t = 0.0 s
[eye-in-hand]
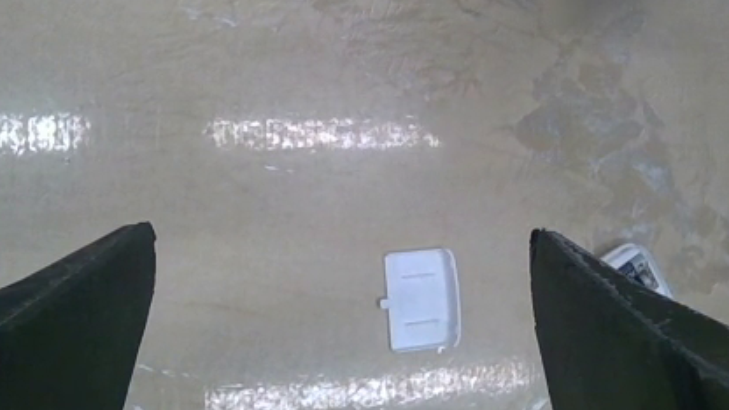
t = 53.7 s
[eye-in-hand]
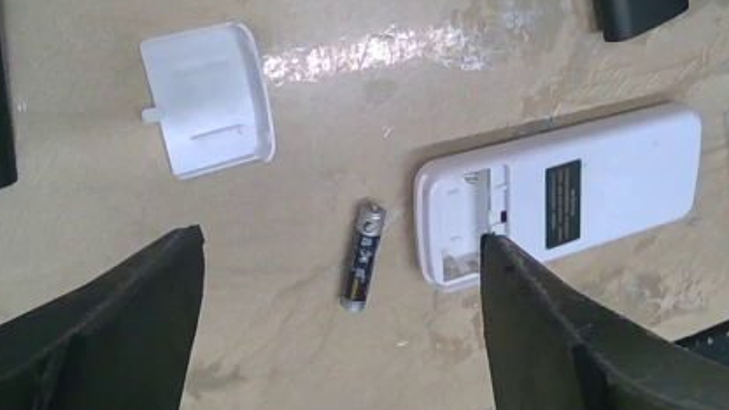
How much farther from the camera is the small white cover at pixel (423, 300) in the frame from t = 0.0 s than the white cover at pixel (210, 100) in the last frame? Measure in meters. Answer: 0.118
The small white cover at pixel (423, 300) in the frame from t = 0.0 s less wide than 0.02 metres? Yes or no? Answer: No
